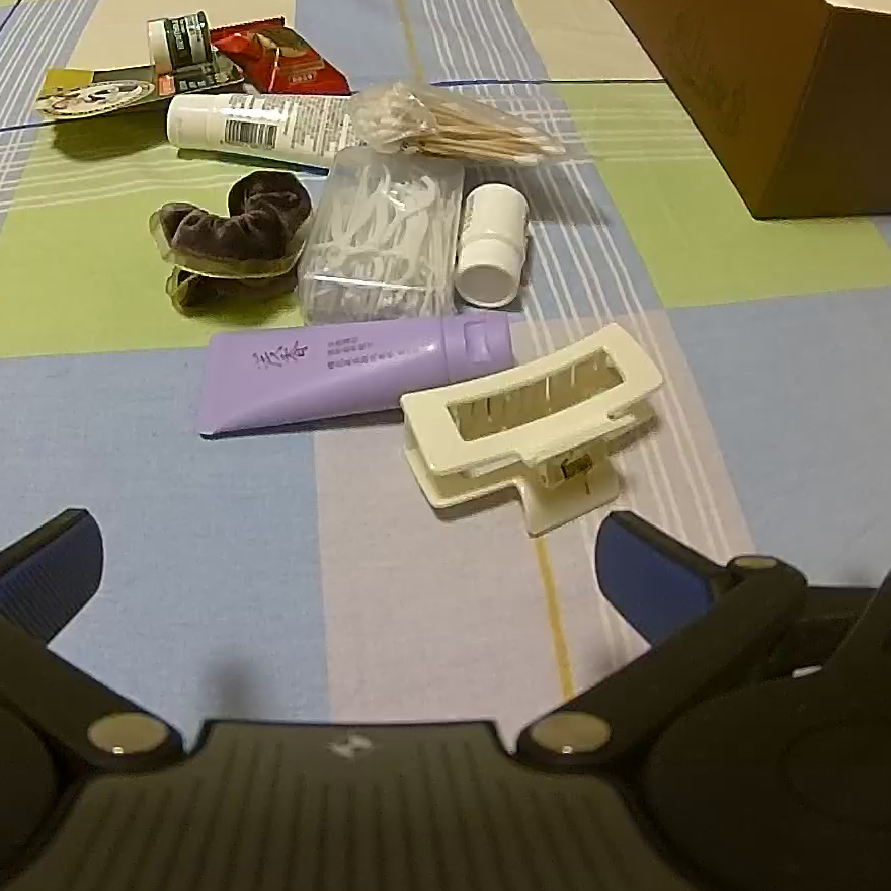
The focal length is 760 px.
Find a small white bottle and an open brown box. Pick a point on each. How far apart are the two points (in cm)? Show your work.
Small white bottle: pixel (494, 247), depth ≈ 28.3 cm
Open brown box: pixel (811, 93), depth ≈ 26.5 cm
Difference in the image plane ≈ 15.6 cm
Depth difference = 28.3 - 26.5 = 1.8 cm
Distance = √(difference in the image plane² + depth difference²) = √(15.6² + 1.8²) = 15.7 cm
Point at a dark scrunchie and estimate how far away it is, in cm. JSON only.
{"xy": [228, 225], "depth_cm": 27.1}
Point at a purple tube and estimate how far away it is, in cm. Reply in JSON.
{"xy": [350, 372], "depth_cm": 25.4}
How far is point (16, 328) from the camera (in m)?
0.299
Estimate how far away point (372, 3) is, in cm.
46.1
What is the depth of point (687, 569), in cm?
10.0
